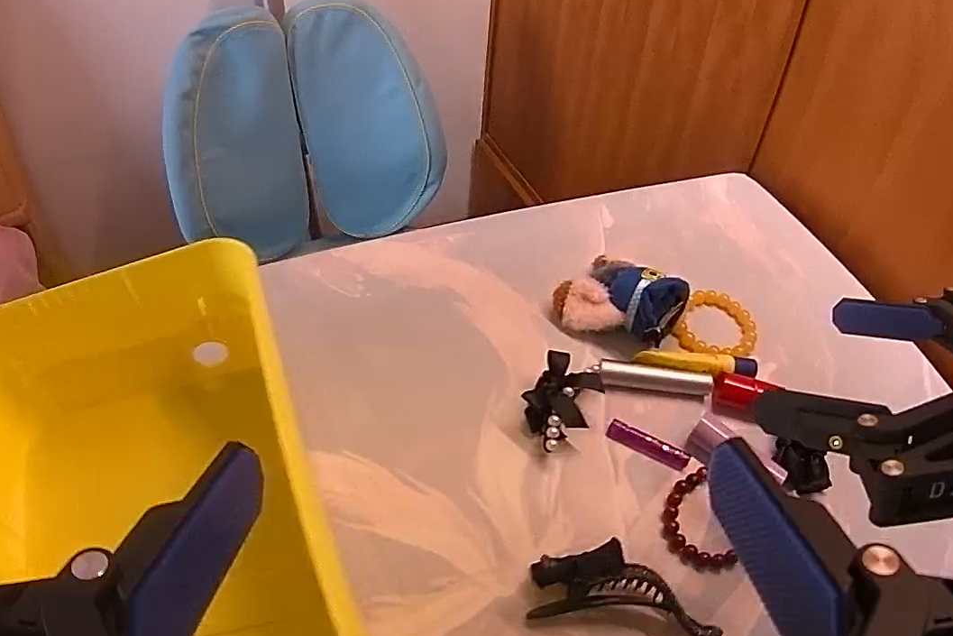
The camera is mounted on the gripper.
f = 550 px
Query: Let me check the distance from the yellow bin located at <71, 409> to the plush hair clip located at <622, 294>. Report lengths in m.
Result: That's roughly 0.415 m.
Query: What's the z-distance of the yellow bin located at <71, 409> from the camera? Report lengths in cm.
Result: About 31.2 cm from the camera.
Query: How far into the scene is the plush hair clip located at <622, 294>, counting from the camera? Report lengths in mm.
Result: 393 mm, roughly.
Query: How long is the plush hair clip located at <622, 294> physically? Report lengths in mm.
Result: Looks like 100 mm.
